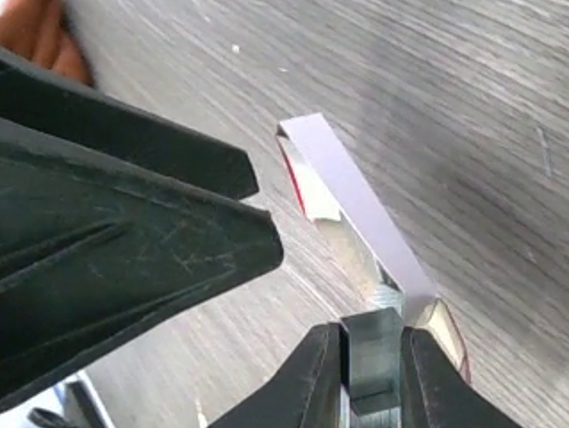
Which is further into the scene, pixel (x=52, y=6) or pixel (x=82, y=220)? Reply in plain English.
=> Pixel (x=52, y=6) is more distant.
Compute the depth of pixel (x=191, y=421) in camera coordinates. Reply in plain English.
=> About 0.373 metres from the camera.
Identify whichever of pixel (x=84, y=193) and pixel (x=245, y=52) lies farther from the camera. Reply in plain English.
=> That would be pixel (x=245, y=52).
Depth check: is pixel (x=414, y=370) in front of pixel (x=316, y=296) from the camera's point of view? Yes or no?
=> yes
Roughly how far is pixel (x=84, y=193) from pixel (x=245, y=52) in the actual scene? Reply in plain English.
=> About 0.154 metres, straight-line.
